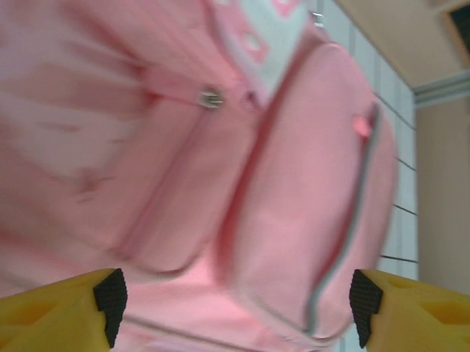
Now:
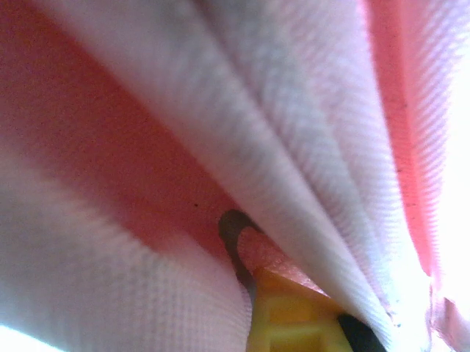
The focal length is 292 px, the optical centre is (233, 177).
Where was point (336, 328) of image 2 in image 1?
on the gripper
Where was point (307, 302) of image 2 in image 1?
on the gripper
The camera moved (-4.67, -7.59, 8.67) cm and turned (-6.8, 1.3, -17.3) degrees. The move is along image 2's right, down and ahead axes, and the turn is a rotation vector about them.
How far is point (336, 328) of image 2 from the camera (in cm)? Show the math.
Same point in image 1: it moves with the camera, so can't triangulate
Estimated depth ≈ 5.8 cm
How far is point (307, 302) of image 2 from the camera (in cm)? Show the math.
Same point in image 1: it moves with the camera, so can't triangulate
Estimated depth ≈ 6.9 cm
